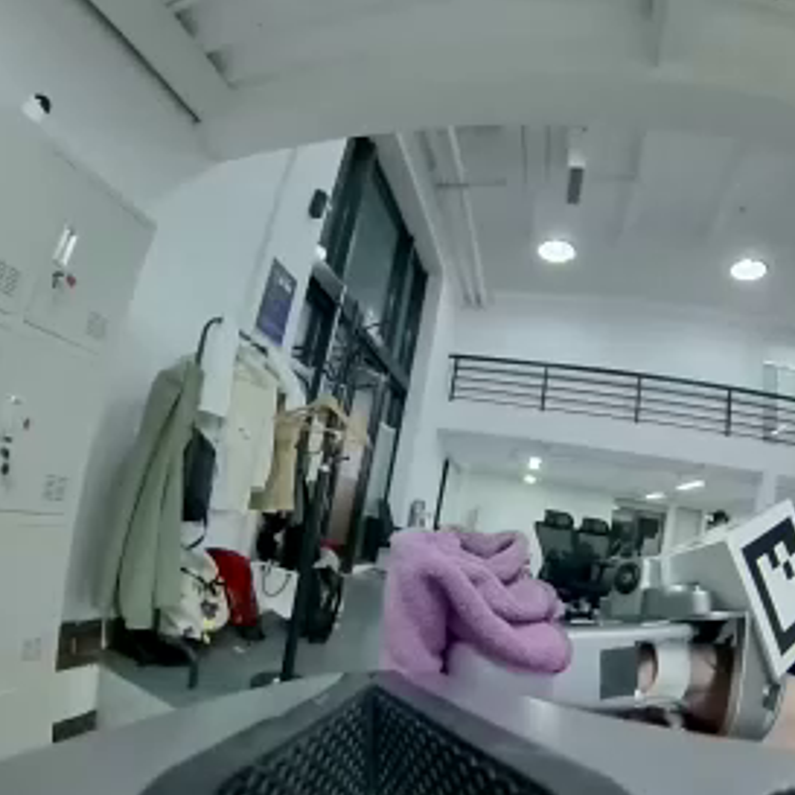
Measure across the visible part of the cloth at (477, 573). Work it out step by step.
True size: about 4.4 cm
Edge pixels: (476, 646), (478, 532)
Size in the image = sqrt((478 - 476)^2 + (646 - 532)^2) = 114 px
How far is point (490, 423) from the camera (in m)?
6.59
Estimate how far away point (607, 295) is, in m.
6.47
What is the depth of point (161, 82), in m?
1.48
